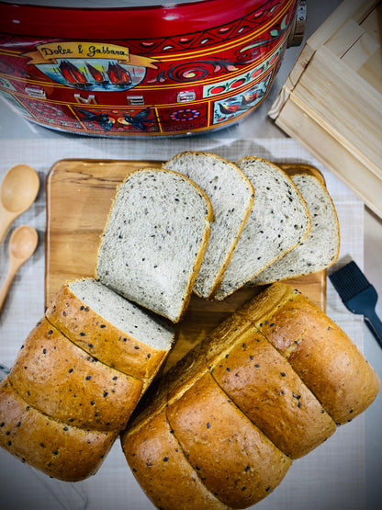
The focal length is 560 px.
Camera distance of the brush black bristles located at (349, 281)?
0.493 metres
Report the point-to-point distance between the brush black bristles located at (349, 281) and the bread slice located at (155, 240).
0.175 metres
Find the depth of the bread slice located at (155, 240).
0.455 metres
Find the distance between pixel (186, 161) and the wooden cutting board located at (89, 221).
0.102 metres
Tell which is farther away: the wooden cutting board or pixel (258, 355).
the wooden cutting board
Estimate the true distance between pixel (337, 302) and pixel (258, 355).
0.122 metres
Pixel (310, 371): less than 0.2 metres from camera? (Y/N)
N
